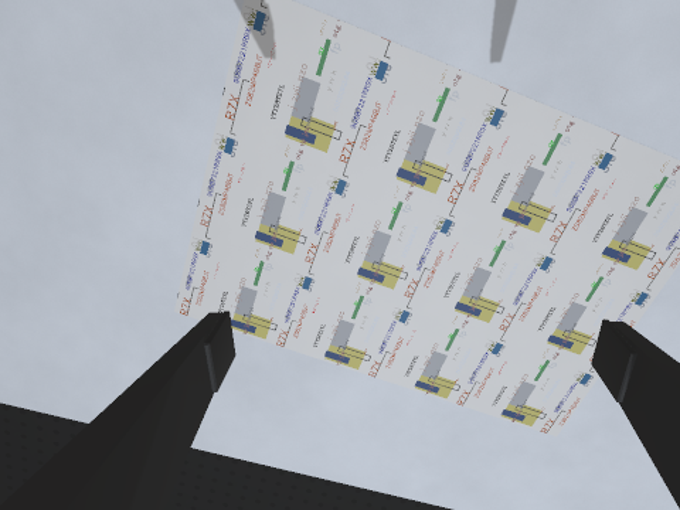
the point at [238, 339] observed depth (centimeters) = 32.1
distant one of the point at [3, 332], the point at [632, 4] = point at [3, 332]
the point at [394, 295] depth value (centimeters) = 29.5
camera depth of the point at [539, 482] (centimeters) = 34.7
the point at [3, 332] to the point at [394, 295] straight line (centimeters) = 28.3
